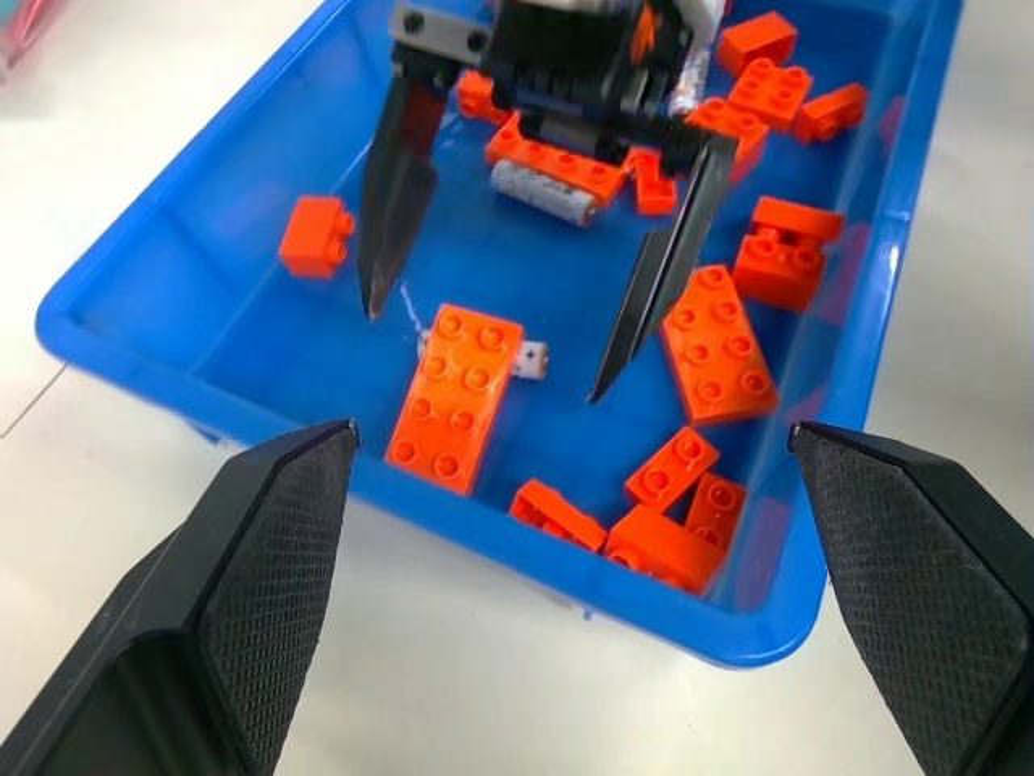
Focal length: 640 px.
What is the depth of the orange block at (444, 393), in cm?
21.3
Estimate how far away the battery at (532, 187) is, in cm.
26.8
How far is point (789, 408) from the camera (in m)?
0.199
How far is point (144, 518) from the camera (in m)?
0.221
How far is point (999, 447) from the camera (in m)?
0.210
